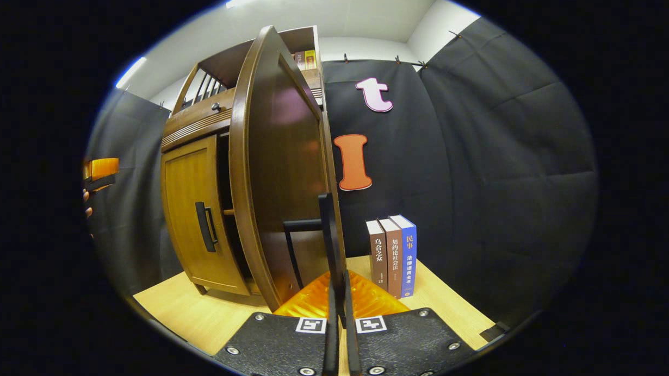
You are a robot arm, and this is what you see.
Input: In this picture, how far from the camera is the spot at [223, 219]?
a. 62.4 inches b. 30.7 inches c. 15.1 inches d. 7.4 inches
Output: c
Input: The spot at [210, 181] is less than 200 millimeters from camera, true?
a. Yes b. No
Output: b
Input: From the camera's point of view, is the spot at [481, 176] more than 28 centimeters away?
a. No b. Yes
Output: b
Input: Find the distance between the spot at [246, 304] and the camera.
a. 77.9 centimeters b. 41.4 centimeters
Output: b
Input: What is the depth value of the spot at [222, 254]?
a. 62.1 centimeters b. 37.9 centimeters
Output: b
